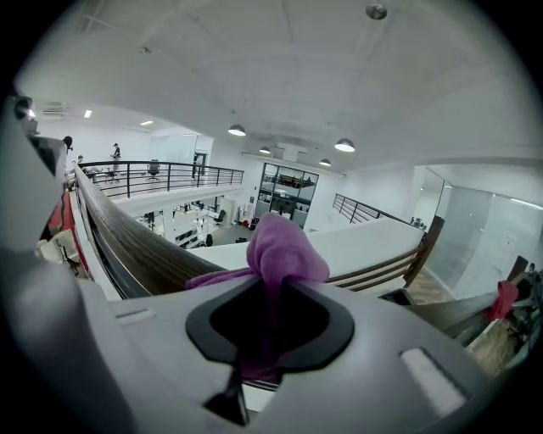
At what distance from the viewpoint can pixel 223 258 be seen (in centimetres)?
204.7

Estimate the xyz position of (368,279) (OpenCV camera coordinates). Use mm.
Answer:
(1372, 983, 1503)

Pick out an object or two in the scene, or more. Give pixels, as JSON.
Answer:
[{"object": "handrail", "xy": [140, 247]}, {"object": "cloth", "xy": [277, 250]}]

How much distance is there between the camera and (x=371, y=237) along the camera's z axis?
4.727ft

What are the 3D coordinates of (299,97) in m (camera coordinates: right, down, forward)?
(0.657, -3.161, 2.785)

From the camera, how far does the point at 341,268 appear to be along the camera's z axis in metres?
1.590

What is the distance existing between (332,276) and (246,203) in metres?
7.033

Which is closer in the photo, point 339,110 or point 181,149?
point 339,110

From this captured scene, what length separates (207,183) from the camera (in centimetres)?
526.3

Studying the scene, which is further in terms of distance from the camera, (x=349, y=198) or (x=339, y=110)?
(x=349, y=198)

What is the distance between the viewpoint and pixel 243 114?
4023 mm

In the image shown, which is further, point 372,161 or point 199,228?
point 199,228

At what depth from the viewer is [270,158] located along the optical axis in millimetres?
6697

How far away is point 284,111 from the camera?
3587mm

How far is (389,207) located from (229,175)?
22.201 feet

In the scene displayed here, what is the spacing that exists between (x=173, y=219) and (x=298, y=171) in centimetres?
661.6

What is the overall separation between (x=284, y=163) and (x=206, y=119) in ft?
15.374

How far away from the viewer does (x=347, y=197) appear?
4.828 metres
